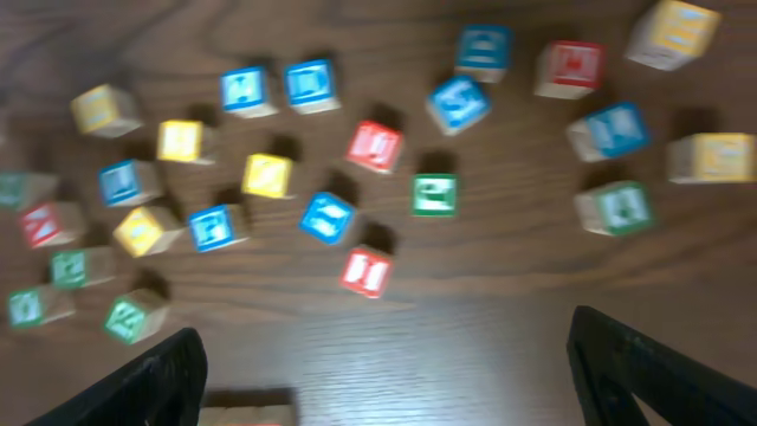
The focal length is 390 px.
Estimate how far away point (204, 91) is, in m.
0.327
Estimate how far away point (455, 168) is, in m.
0.299
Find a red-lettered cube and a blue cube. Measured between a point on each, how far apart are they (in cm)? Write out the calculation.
Red-lettered cube: at (374, 149), depth ≈ 27.8 cm
Blue cube: at (329, 213), depth ≈ 28.3 cm
Gap across the image ≈ 5.7 cm
Depth gap = 28.3 − 27.8 = 0.5 cm
Total distance = √(gap across the image² + depth gap²) = √(5.7² + 0.5²) = 5.7 cm
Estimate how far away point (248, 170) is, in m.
0.291
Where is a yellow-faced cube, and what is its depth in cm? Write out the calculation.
Pixel: (269, 167)
Opposite edges: (244, 171), (289, 179)
Apparent size = √((289 − 244)² + (179 − 171)²) = 46 px
Real size ≈ 3.5 cm
Depth = focal length × real size ÷ apparent size = 390 × 3.5 ÷ 46 = 29.7 cm
